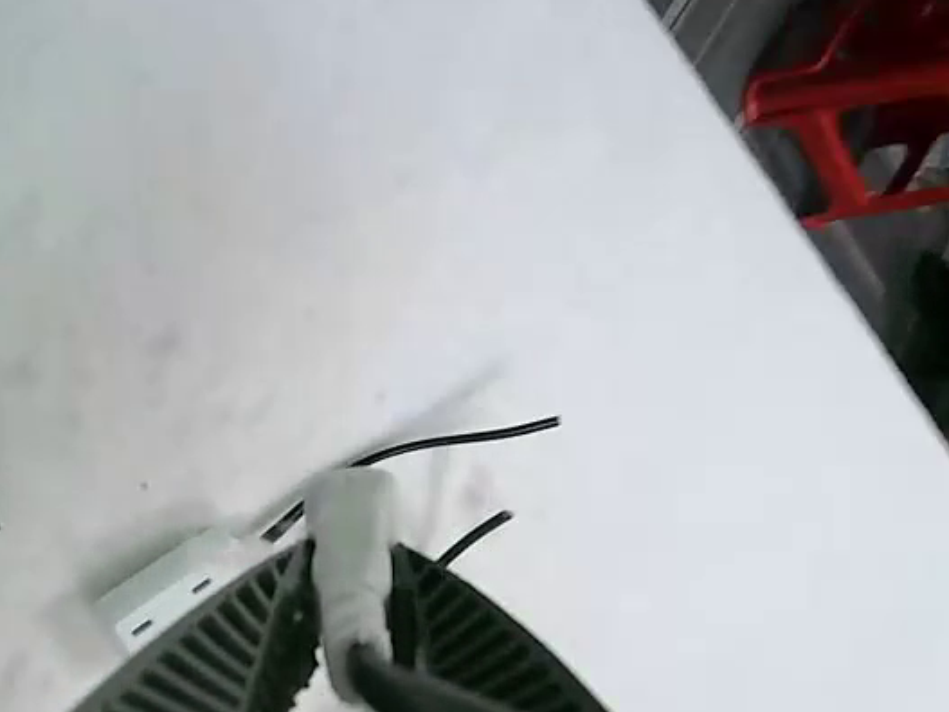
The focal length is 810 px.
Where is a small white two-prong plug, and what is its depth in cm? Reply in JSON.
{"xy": [350, 559], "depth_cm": 11.7}
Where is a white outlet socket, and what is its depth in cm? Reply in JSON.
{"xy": [182, 590], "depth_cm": 29.1}
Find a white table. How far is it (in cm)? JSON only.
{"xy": [265, 191], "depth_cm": 29.3}
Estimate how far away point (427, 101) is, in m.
0.33
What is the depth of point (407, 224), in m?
0.32
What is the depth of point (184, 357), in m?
0.28
